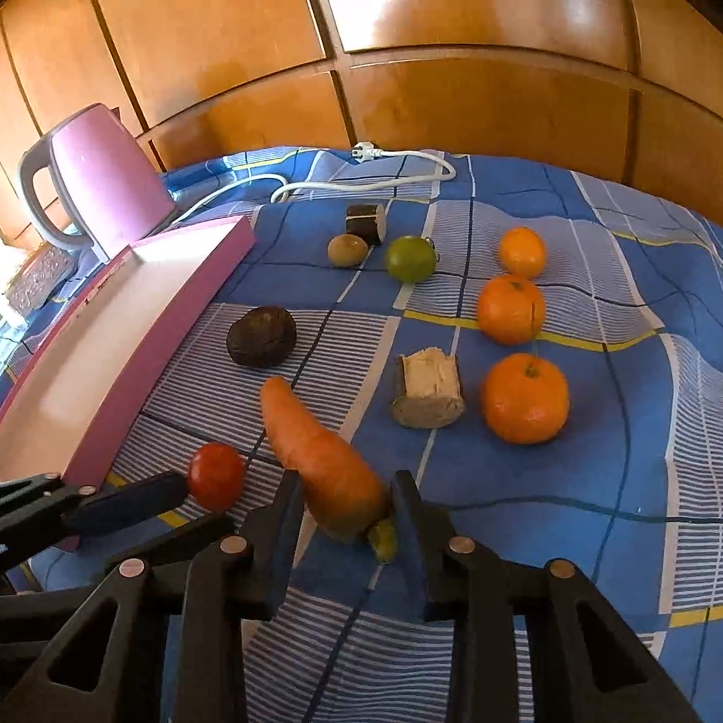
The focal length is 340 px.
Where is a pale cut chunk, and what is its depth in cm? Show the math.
Pixel: (427, 389)
Edge pixels: (417, 351), (432, 429)
Span in pixels = √((432 − 417)² + (429 − 351)²) = 79 px
True span ≈ 3.4 cm
Depth = focal length × true span ÷ span in pixels = 340 × 3.4 ÷ 79 = 14.6 cm
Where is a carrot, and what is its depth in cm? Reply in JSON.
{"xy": [323, 462], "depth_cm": 11.5}
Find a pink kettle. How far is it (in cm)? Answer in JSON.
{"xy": [98, 183], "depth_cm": 29.4}
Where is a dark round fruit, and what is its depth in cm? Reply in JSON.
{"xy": [261, 336], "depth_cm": 18.3}
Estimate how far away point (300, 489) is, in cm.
10.8
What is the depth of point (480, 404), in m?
0.15
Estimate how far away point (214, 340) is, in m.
0.22
